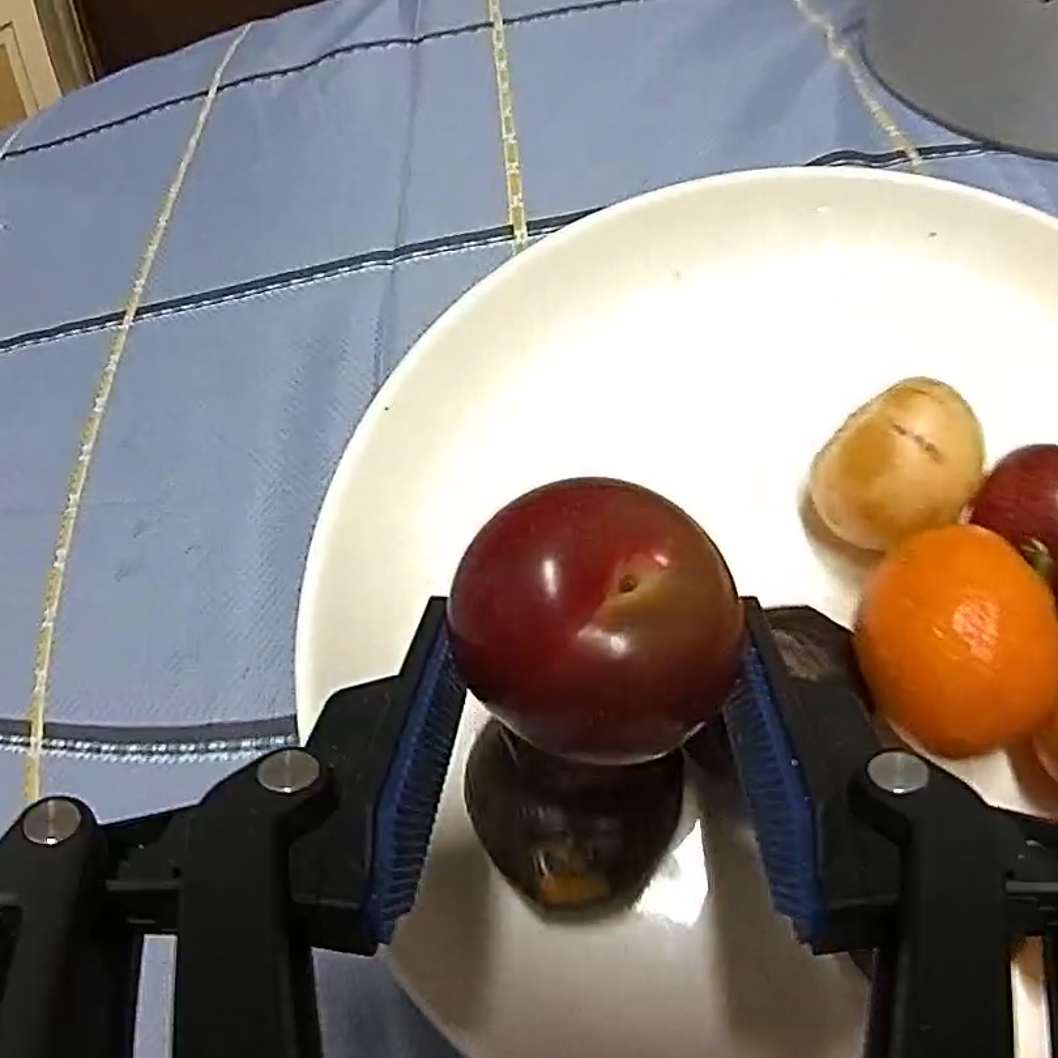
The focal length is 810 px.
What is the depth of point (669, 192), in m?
0.22
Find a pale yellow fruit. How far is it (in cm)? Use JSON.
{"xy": [896, 463], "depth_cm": 15.5}
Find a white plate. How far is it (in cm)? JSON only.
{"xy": [707, 310], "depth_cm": 22.6}
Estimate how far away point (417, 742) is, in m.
0.09
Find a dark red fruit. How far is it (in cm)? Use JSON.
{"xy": [1049, 508], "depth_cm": 14.8}
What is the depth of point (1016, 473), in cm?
15.5
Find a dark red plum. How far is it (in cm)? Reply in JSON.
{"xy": [598, 619], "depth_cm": 9.4}
